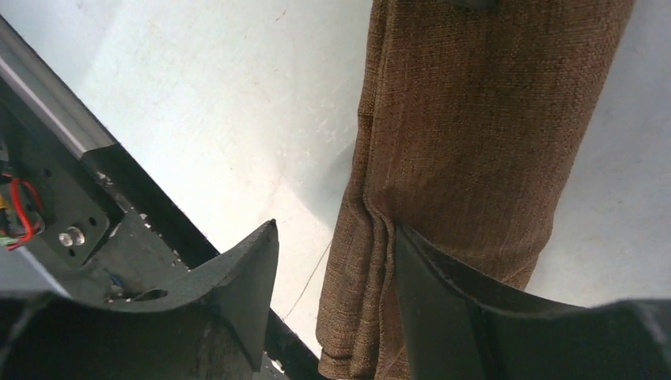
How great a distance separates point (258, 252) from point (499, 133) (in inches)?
3.62

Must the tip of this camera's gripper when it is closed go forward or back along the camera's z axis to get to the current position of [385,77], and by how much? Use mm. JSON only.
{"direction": "back", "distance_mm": 32}

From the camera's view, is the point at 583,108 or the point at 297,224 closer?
the point at 583,108

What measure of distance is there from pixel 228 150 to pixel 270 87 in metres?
0.041

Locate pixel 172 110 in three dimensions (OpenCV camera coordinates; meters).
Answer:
(-0.086, -0.041, 0.175)

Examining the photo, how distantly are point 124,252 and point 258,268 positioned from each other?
0.156 meters

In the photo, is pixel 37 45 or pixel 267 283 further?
pixel 37 45

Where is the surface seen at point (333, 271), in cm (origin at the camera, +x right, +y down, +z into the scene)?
(-0.2, 3.7, 15.5)

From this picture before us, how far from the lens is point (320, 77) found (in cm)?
14.5

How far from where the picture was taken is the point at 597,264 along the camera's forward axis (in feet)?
0.442

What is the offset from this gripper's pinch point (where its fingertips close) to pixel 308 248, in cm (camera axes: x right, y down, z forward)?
(-1.4, 1.4, 2.8)

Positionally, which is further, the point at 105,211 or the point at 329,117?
the point at 105,211

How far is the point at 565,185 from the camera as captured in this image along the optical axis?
0.129m

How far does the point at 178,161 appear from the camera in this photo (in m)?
0.186

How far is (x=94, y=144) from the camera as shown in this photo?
20.7cm

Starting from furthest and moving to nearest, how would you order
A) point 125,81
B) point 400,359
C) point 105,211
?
point 105,211 → point 125,81 → point 400,359

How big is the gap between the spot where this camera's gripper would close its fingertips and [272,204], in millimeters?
42

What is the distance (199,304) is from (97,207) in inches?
7.10

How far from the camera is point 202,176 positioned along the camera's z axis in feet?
0.604

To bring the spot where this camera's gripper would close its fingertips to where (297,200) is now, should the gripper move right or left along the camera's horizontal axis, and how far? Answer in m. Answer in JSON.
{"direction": "left", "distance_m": 0.019}

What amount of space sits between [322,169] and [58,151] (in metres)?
0.168

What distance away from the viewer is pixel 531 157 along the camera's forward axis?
0.114m

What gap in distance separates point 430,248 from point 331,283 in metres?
0.060

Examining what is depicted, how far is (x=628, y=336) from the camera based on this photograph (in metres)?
0.035

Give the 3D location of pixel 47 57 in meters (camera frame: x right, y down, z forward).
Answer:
(-0.164, -0.075, 0.190)

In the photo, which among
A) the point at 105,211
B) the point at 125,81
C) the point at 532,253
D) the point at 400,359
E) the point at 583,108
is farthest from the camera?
the point at 105,211

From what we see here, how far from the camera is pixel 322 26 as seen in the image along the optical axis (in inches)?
5.42
